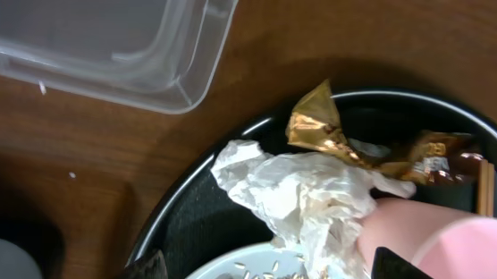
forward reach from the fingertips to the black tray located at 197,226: 3.7 in.
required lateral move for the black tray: Left.
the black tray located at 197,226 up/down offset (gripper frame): Down 2.3 in.
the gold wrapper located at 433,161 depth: 8.1 in.
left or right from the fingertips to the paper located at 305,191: Right.
